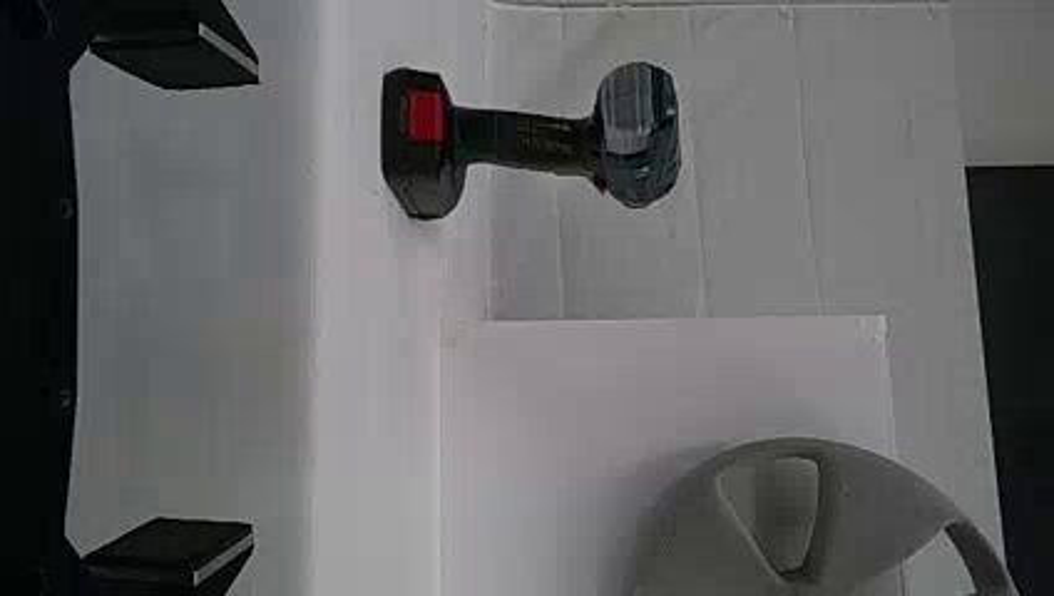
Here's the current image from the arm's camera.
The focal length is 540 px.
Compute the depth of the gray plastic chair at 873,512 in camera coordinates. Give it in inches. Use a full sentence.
The scene depth at the gray plastic chair at 873,512 is 15.6 inches.

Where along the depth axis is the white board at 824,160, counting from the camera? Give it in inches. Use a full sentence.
Seen from the camera, the white board at 824,160 lies at a depth of 43.0 inches.

